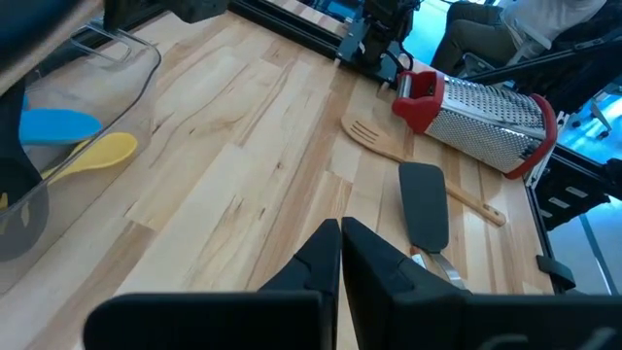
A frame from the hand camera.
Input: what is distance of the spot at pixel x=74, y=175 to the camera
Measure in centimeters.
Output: about 31.4 centimeters
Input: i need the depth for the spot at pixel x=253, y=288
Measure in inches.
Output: about 12.0 inches
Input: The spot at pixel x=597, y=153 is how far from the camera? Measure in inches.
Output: about 115.2 inches
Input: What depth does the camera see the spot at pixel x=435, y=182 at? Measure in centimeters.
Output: about 43.8 centimeters
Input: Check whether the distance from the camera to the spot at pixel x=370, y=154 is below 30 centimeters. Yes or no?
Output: no
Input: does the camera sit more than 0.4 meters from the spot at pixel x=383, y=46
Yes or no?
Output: yes
